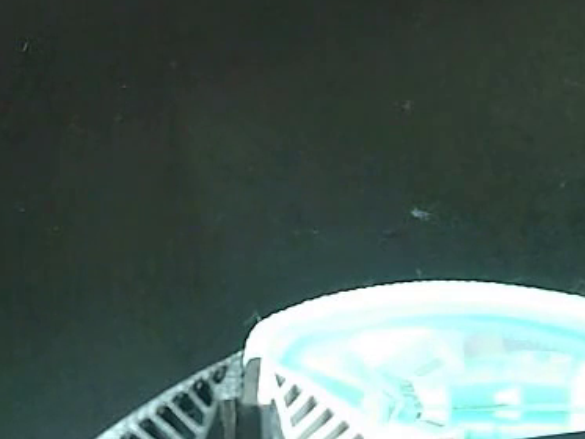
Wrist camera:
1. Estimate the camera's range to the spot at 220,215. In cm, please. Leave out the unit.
33.6
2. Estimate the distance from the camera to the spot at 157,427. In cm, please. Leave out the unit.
11.4
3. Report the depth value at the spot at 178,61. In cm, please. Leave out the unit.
35.5
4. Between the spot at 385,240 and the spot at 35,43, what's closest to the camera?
spot at 385,240
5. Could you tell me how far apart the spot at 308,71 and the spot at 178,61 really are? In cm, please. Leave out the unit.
6.6
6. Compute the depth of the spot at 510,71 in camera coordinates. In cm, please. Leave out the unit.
31.2
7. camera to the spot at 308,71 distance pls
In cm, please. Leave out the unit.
33.7
